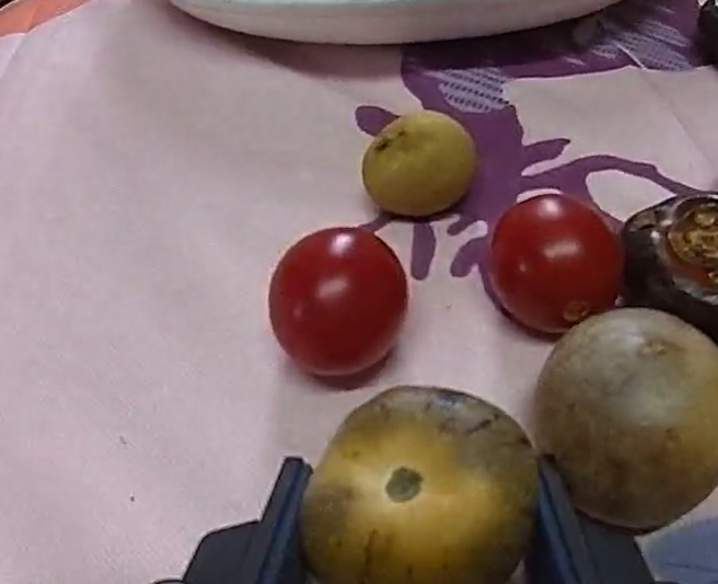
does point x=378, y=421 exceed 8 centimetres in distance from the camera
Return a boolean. true
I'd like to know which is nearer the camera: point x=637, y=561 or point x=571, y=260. point x=637, y=561
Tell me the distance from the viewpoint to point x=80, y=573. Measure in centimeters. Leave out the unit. 12.1
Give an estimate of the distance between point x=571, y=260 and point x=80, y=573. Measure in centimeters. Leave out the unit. 12.1
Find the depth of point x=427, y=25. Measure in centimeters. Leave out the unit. 20.0
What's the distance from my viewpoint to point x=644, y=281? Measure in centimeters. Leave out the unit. 13.7
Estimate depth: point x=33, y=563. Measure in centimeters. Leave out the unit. 12.3
